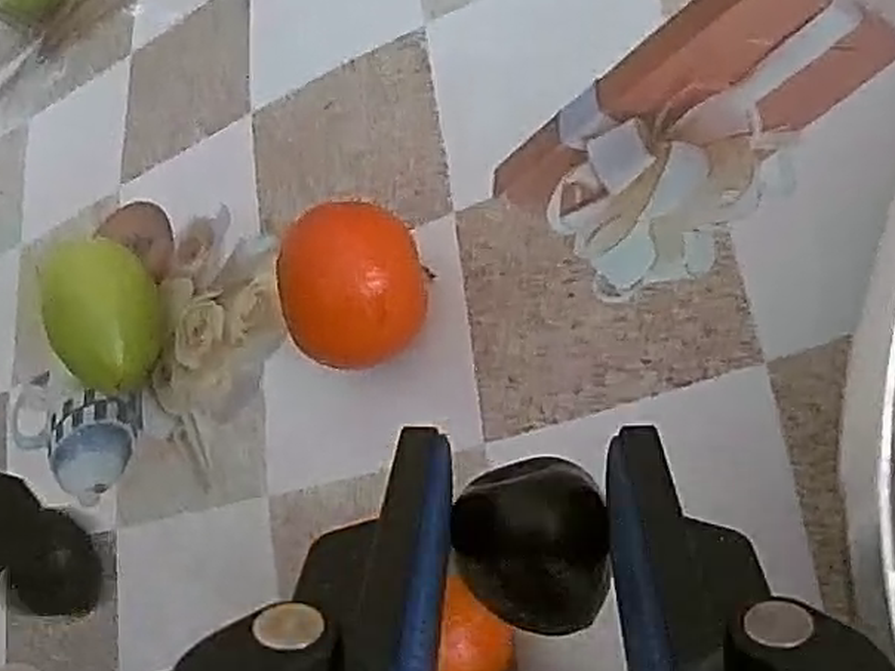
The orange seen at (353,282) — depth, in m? 0.199 metres.
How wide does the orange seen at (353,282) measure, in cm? 3.5 centimetres.
